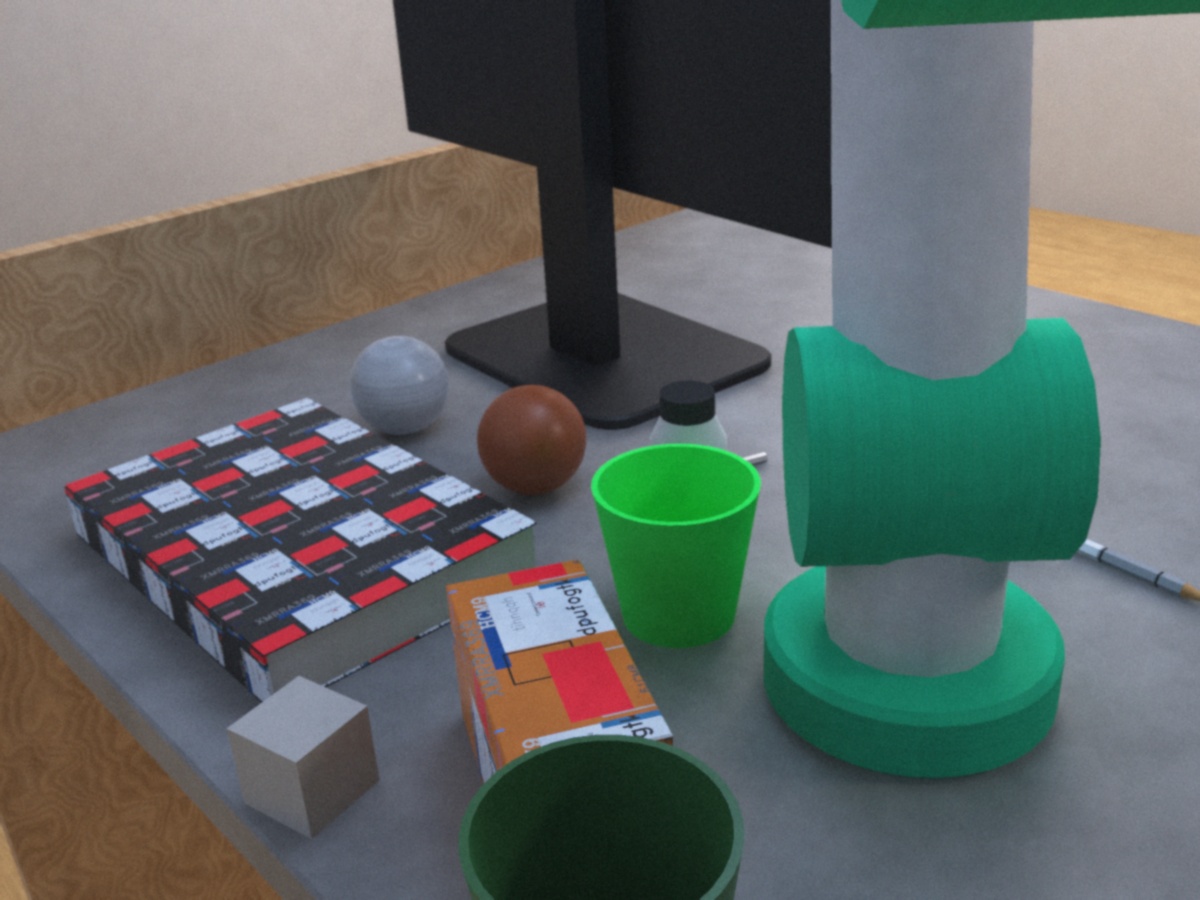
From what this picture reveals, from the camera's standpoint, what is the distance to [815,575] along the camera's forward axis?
23.67 inches

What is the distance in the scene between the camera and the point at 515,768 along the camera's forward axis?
1.285 feet

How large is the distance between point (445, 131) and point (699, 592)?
22.12 inches

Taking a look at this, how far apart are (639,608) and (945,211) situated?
9.67 inches

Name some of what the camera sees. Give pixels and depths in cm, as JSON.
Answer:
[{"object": "cube", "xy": [304, 755], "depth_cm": 49.4}, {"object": "ball", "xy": [399, 385], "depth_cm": 80.3}]

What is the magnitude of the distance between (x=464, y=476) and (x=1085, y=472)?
0.416 m

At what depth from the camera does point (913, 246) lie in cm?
47.0

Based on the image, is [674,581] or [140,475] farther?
[140,475]

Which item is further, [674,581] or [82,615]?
[82,615]

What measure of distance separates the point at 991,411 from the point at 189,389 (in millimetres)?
651

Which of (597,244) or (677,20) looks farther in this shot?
(597,244)

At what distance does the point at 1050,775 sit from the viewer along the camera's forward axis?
520mm

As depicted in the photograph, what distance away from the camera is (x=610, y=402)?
85.0 cm

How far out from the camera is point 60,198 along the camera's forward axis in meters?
2.996

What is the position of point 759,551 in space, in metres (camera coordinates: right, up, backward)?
(0.089, -0.057, -0.689)

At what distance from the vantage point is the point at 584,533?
71.6 cm

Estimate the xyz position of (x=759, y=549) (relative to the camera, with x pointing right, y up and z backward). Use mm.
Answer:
(89, -56, -691)

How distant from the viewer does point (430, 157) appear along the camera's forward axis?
1.099m
